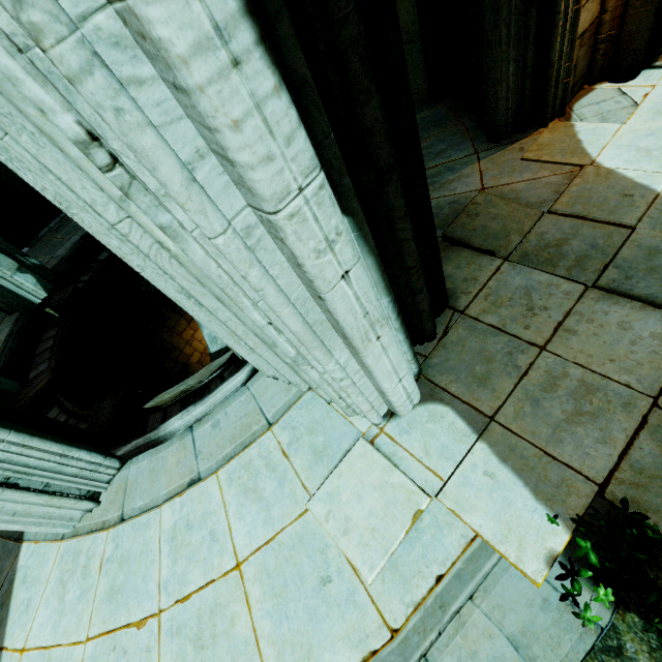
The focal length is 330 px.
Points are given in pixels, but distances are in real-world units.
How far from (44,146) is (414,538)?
10.9ft

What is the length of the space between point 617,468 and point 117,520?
475cm

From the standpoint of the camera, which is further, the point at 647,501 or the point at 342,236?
the point at 647,501

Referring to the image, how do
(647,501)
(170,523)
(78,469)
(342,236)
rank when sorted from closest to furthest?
1. (342,236)
2. (647,501)
3. (170,523)
4. (78,469)

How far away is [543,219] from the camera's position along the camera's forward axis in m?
3.69

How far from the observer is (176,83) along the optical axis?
3.17 feet

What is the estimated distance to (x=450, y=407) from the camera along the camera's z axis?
2996 millimetres

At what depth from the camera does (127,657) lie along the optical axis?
290 centimetres

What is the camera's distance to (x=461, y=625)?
7.25 feet

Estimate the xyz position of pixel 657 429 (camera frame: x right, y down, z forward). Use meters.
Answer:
(2.30, 0.69, 2.33)

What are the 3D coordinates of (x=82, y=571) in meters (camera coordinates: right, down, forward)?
(-2.65, 2.57, 3.53)

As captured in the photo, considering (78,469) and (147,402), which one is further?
(147,402)

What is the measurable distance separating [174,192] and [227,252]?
0.30 metres

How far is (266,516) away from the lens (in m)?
3.10

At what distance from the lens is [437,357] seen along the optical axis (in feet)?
10.8

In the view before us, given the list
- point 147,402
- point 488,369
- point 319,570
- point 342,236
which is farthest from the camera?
point 147,402

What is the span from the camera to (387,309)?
7.87ft

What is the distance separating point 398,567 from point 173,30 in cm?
319

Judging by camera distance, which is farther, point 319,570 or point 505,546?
point 319,570

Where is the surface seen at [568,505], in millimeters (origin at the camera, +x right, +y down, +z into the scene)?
(1656, 1216, 2309)

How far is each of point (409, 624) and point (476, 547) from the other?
2.31ft

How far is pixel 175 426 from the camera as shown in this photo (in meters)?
4.07

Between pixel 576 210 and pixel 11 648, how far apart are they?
7.41m
